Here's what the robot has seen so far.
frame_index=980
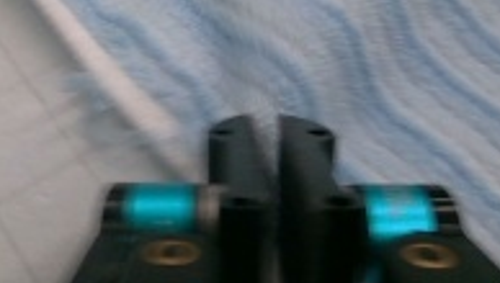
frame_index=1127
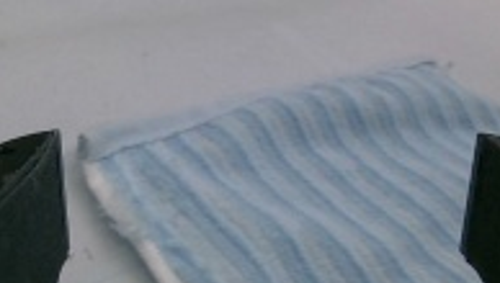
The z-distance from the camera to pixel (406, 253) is 236 millimeters.
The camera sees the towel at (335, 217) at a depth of 242 millimeters.
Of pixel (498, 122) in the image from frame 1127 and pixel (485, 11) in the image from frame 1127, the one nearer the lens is pixel (498, 122) in the image from frame 1127.
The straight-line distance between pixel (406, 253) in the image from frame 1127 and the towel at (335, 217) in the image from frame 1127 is 32 millimeters.
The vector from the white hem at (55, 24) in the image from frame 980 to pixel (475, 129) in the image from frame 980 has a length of 103 millimeters.
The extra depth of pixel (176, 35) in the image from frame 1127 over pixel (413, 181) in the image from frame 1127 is 43 millimeters.
